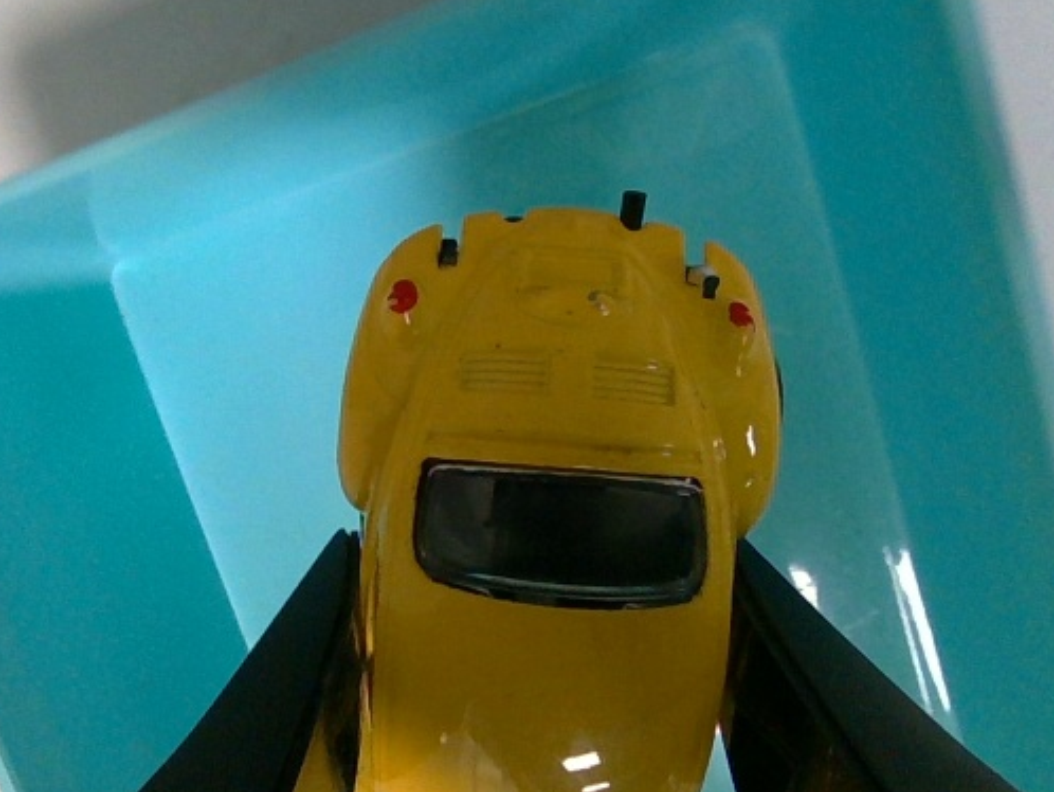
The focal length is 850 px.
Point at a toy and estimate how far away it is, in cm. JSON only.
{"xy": [549, 541], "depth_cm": 7.5}
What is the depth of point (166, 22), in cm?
26.3
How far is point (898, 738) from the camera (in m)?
0.066
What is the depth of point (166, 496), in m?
0.274
